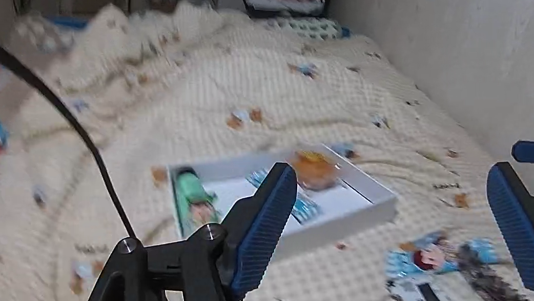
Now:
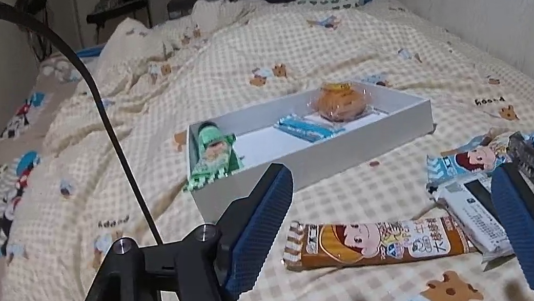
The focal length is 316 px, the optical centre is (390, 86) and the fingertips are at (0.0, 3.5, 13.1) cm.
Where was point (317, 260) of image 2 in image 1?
out of view
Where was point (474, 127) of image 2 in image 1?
[430, 221]
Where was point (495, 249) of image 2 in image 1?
out of view
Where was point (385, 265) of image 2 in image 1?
out of view
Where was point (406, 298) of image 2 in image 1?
out of view
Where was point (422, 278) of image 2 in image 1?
out of view
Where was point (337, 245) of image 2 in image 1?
out of view
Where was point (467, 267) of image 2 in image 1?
out of view
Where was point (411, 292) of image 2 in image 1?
out of view
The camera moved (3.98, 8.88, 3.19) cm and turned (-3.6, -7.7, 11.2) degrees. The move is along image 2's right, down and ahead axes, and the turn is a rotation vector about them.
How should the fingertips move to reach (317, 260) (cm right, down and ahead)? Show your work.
Same point in image 1: out of view, so can't triangulate
Estimated depth ≈ 17.9 cm
Right of the camera ≈ -4.7 cm
Down from the camera ≈ 11.3 cm
From the fingertips = (right, down, depth) - fingertips = (-4.7, 11.3, 17.9) - (0.0, 3.5, 13.1) = (-4.7, 7.8, 4.8) cm
Would the fingertips close on that exact spot? no
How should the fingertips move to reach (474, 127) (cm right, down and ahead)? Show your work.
Same point in image 1: (430, 221)
Lens distortion: too large to triangulate
Estimated depth ≈ 35.8 cm
Right of the camera ≈ 9.9 cm
Down from the camera ≈ 4.8 cm
From the fingertips = (right, down, depth) - fingertips = (9.9, 4.8, 35.8) - (0.0, 3.5, 13.1) = (9.9, 1.3, 22.7) cm
Would the fingertips close on that exact spot? no
